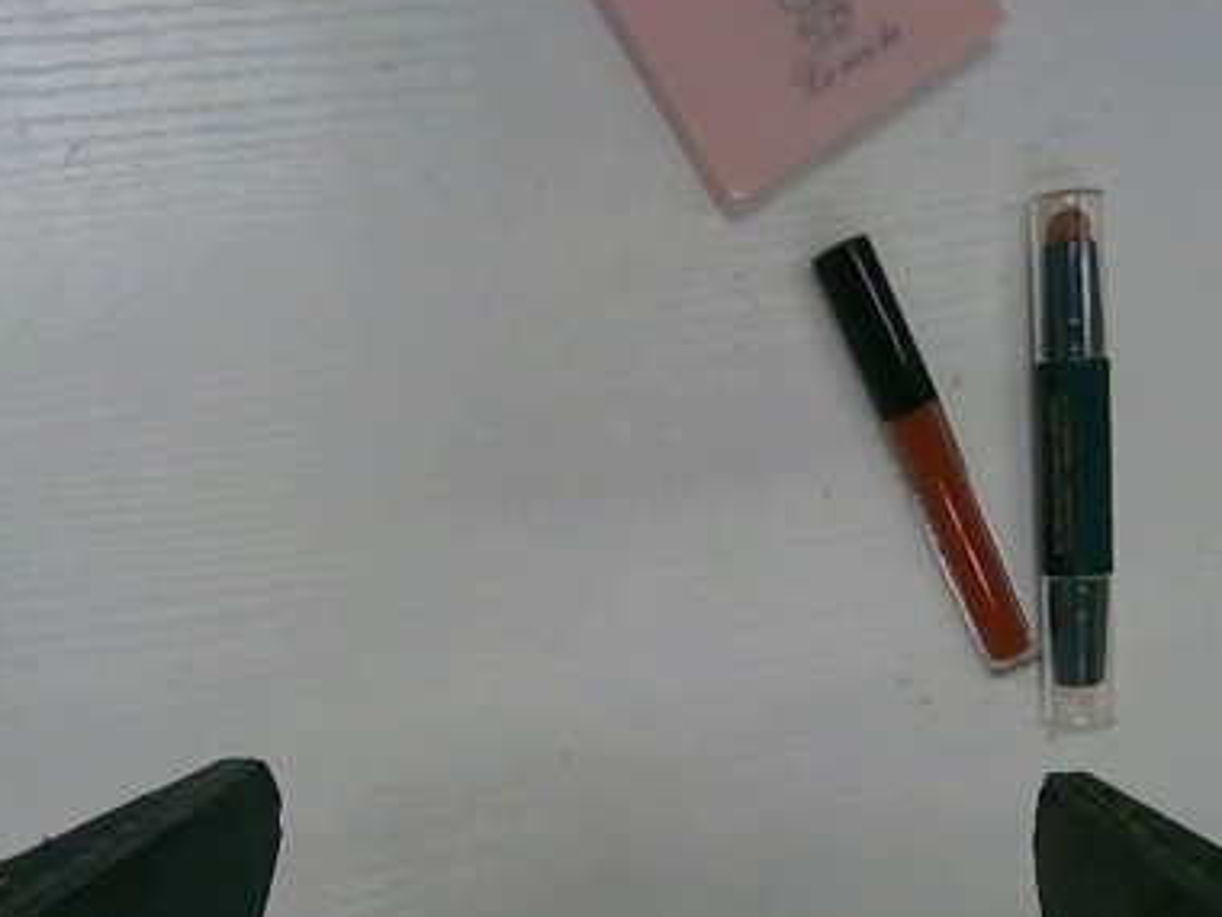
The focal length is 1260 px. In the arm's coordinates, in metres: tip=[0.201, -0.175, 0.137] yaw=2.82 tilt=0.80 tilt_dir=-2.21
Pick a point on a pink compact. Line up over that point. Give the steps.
Pink compact: at (789, 8)
Spot straight below the gripper: (495, 652)
Offset right in the image ≈ 0.059 m
Offset up in the image ≈ 0.130 m
Image right, in the arm's axes = (cos(yaw), sin(yaw)) = (cos(2.82), sin(2.82)) = (-0.949, 0.316)
Image up, in the arm's axes = (-sin(yaw), cos(yaw)) = (-0.316, -0.949)
Move = offset right × image right + offset up × image up = 0.059 × (-0.949, 0.316) + 0.130 × (-0.316, -0.949) = (-0.097, -0.105) m
Target = tip + move = (0.201, -0.175) + (-0.097, -0.105) = (0.104, -0.280) m
Length of the move = √((-0.097)² + (-0.105)²) = 0.143 m
Lined up before moving (within 0.02 m)? 0.143 ≥ 0.02, so no
